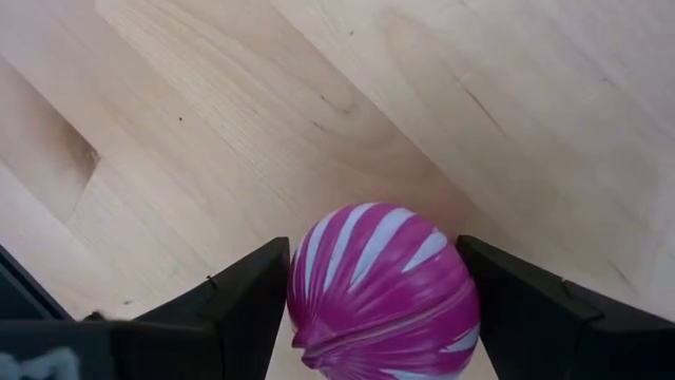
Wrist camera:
the purple striped toy z-depth: 79 millimetres.
